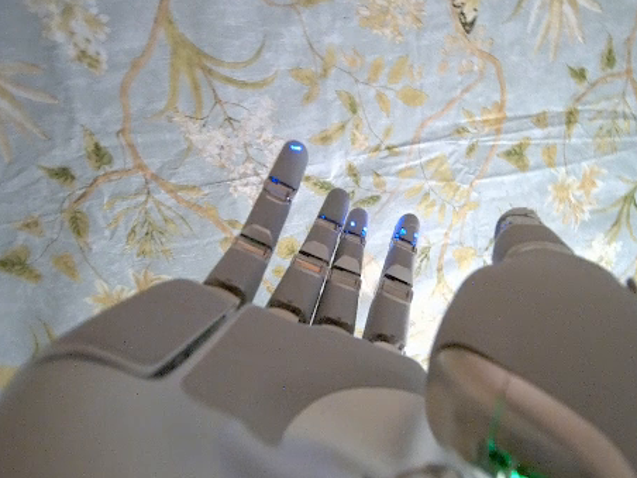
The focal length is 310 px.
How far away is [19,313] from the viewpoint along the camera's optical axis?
45.5 centimetres

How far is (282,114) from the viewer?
1.316 ft

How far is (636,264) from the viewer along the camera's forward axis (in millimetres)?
514

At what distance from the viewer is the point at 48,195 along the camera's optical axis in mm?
415

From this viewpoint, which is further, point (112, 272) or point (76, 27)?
point (112, 272)

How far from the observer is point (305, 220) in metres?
0.443

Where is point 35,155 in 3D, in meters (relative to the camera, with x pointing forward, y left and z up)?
(0.401, 0.312, 0.085)

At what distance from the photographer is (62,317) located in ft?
1.510

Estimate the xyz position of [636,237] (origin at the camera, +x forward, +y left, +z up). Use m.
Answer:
(0.497, -0.577, 0.003)

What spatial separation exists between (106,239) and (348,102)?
343 millimetres

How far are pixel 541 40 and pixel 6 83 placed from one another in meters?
0.630

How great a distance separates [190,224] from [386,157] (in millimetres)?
272

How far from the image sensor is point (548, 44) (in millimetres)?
398

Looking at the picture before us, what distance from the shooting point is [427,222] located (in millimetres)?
457

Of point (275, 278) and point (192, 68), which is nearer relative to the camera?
point (192, 68)

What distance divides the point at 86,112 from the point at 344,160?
293 mm

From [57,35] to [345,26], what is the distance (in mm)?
301

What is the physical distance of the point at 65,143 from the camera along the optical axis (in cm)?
39.8

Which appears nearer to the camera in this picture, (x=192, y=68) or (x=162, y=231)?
(x=192, y=68)

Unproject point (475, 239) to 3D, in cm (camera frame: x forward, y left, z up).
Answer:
(47.2, -25.2, 0.0)

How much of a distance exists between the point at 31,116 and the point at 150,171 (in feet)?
0.390
